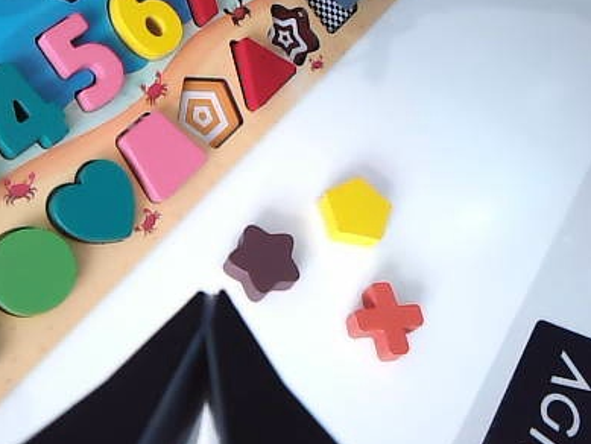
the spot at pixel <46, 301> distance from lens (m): 0.273
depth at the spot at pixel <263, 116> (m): 0.359
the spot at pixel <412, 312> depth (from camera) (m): 0.334
